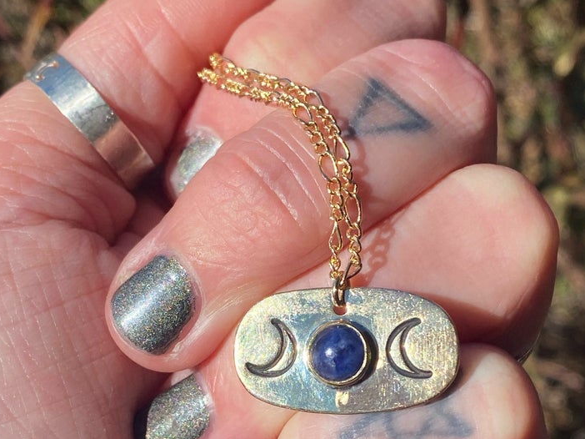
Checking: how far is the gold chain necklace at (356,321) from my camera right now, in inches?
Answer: 6.6 in
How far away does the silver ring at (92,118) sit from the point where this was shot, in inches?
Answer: 7.2 in
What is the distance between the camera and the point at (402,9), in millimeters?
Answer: 190 mm
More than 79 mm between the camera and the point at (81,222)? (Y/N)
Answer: Y
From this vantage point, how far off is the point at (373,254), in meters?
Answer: 0.176 m
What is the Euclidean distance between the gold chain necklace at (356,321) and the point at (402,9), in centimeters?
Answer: 4.8 cm
